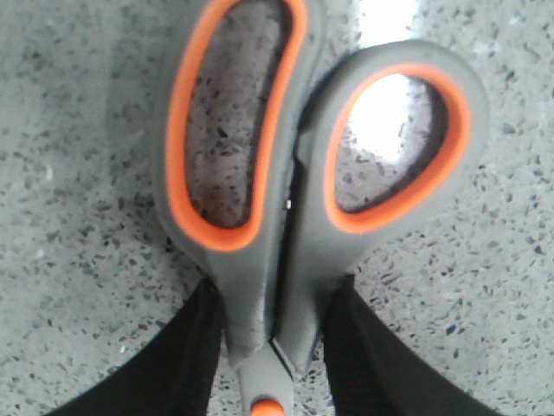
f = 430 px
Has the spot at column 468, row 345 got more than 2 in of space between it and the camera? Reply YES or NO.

YES

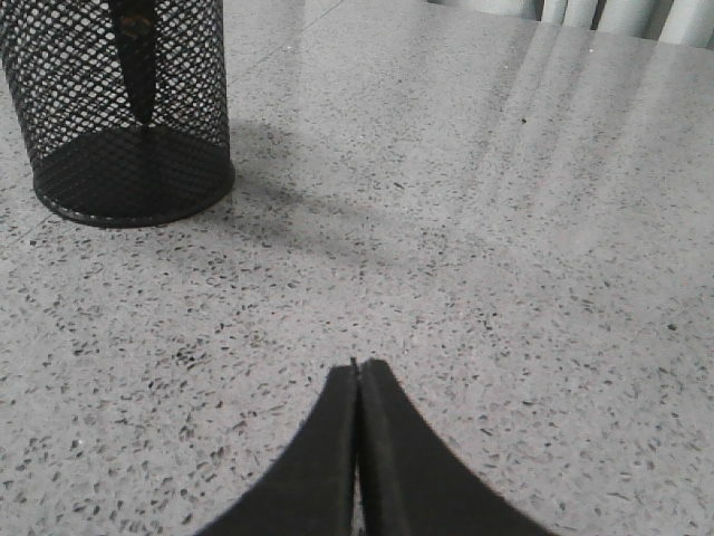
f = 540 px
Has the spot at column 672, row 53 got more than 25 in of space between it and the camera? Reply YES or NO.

NO

